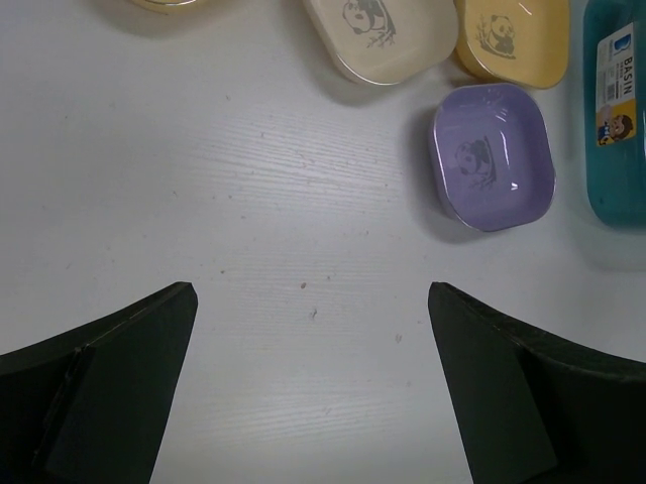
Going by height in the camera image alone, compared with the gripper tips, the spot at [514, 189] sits higher.
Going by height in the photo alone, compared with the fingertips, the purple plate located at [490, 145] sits higher.
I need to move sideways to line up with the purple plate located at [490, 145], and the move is 0.18 metres to the right.
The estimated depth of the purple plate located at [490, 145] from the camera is 0.42 metres.
